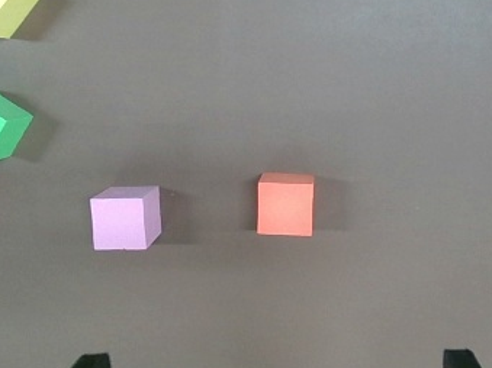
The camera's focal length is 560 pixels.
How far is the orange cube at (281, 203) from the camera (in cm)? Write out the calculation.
True size ≈ 6.0 cm
Endpoints: (259, 203), (313, 205)
Apparent size = √((313 - 259)² + (205 - 203)²) = 54 px
Distance from the camera = focal length × true size / apparent size = 560 × 6.0 / 54 = 62.2 cm
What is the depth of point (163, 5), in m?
0.651
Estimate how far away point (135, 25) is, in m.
0.656
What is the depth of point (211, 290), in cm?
70.9
